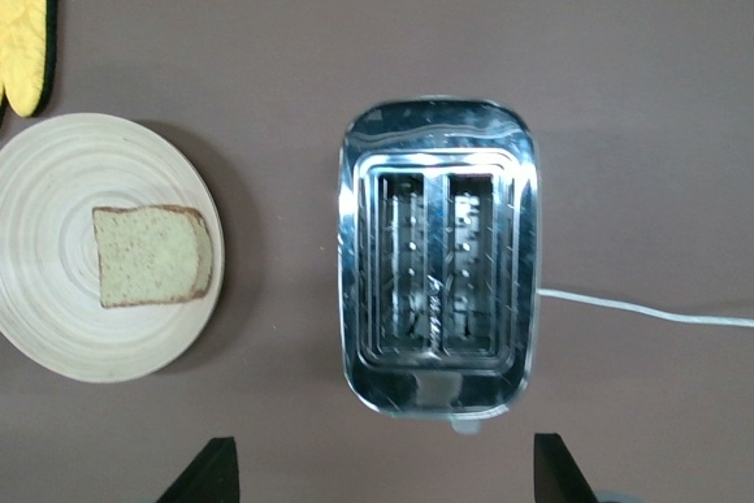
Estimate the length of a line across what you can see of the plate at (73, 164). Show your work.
True span ~ 29.7 cm
Opposite edges: (111, 117), (111, 381)
Apparent span = 381 - 117 = 264 px
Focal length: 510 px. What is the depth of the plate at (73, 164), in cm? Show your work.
Distance = focal length * true span / apparent span = 510 * 29.7 / 264 = 57.4 cm
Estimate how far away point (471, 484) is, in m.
0.59
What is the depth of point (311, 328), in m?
0.59
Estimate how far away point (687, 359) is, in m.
0.55
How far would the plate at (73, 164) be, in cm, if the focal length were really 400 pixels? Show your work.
Distance = focal length * true span / apparent span = 400 * 29.7 / 264 = 45.0 cm
